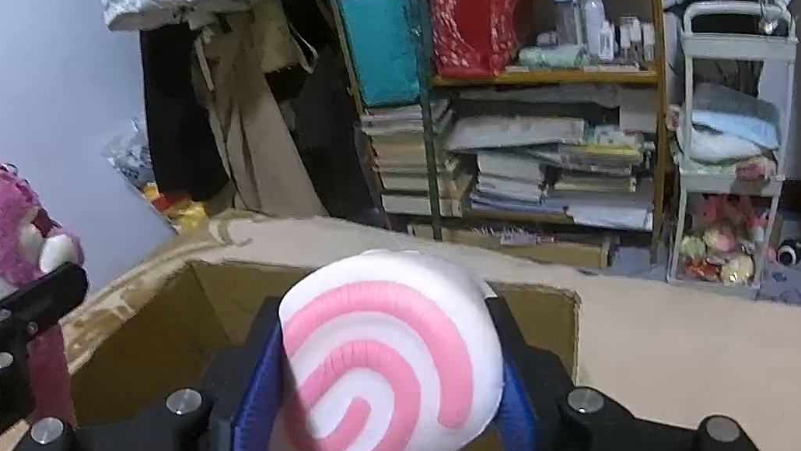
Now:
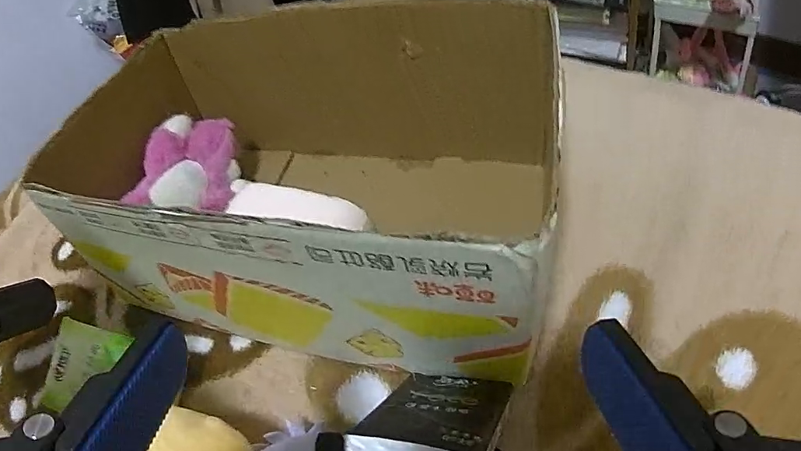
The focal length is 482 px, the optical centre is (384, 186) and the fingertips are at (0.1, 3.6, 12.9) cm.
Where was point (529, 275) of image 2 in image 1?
out of view
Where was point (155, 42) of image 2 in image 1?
[184, 271]
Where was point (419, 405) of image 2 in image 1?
out of view
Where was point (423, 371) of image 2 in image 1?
out of view
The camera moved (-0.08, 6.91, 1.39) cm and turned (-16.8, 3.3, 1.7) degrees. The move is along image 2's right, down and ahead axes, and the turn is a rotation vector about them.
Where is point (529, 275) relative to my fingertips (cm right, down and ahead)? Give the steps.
Same point in image 1: out of view, so can't triangulate
Estimated depth ≈ 12.7 cm
Right of the camera ≈ 4.0 cm
Down from the camera ≈ 2.4 cm
Offset = (right, down, depth) - fingertips = (4.0, 2.4, 12.7) - (0.1, 3.6, 12.9) = (3.9, -1.2, -0.2) cm
Would closing now pinch that exact spot? maybe
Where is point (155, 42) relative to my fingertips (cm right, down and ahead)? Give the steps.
Same point in image 1: (184, 271)
Lens distortion: too large to triangulate
Estimated depth ≈ 27.7 cm
Right of the camera ≈ -14.9 cm
Down from the camera ≈ -9.3 cm
Offset = (right, down, depth) - fingertips = (-14.9, -9.3, 27.7) - (0.1, 3.6, 12.9) = (-15.0, -12.9, 14.8) cm
Would closing now pinch that exact spot? no
